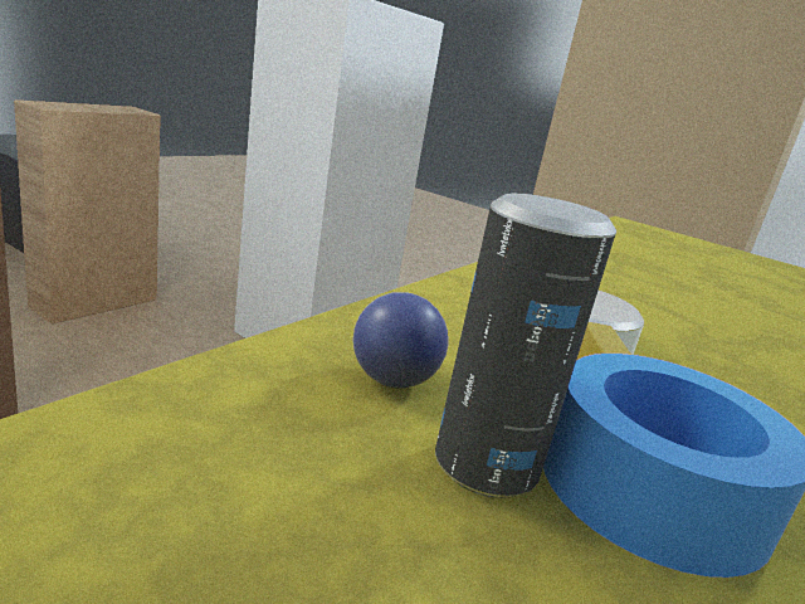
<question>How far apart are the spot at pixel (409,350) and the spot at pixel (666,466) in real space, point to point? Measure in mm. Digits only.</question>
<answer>139</answer>
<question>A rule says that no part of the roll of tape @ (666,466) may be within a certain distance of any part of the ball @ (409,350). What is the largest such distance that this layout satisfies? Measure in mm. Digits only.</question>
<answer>68</answer>
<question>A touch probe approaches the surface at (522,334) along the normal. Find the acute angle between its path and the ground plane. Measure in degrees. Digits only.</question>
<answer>0</answer>
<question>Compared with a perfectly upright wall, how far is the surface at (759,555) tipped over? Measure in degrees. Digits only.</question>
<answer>0</answer>
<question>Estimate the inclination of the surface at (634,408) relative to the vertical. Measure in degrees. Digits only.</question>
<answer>0</answer>
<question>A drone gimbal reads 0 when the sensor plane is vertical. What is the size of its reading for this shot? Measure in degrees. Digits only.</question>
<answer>21</answer>
